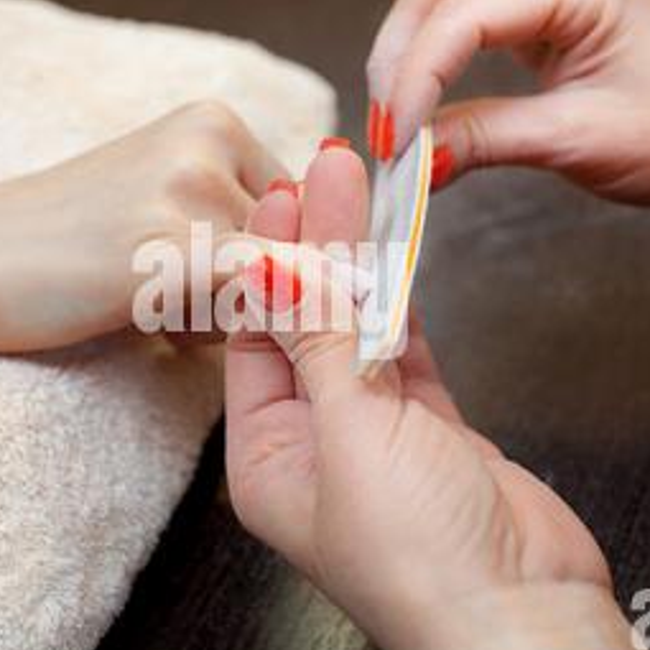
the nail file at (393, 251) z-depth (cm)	61
